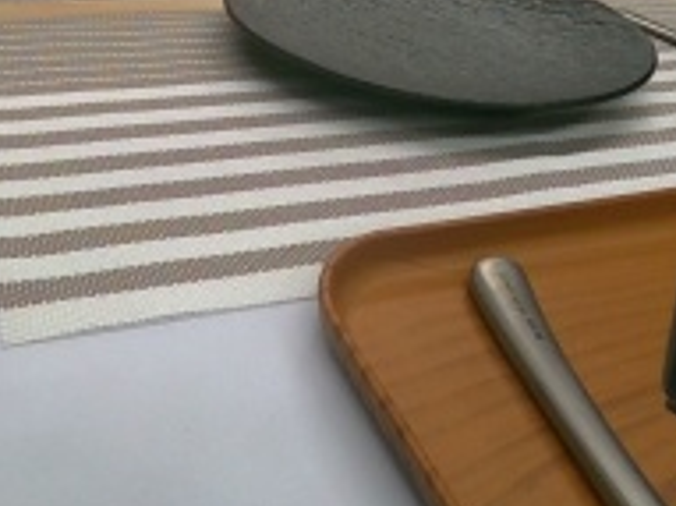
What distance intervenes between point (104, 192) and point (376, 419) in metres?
0.129

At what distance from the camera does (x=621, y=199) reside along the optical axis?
27.3 cm

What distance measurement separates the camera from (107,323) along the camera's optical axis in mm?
205

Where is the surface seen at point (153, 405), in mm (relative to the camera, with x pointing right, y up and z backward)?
(-45, -37, -185)

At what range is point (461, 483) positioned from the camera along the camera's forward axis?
0.178 meters

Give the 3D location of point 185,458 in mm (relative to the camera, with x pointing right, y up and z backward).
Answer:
(-35, -47, -174)

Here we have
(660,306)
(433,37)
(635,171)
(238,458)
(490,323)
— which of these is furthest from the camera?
(433,37)

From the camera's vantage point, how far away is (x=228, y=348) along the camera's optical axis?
8.08 inches

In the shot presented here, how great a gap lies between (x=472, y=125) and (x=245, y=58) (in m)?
0.113

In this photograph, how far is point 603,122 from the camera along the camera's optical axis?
35.7 centimetres

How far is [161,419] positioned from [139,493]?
2.1 cm

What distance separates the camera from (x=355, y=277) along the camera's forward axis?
0.227 metres

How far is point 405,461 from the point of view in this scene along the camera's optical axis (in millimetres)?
173

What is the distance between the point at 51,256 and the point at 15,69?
0.140 meters

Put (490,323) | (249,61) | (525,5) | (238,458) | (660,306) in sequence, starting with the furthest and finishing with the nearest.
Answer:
(525,5) > (249,61) > (660,306) > (490,323) > (238,458)

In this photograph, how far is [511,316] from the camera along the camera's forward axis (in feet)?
0.720

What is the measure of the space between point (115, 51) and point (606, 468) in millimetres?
278

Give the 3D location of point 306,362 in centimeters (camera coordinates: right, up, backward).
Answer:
(-0.9, -2.9, -20.5)

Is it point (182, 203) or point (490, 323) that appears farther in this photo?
point (182, 203)

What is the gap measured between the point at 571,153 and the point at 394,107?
75 millimetres

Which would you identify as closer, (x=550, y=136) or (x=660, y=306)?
(x=660, y=306)

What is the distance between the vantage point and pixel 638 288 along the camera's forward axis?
9.92 inches

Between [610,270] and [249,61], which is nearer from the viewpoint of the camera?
[610,270]
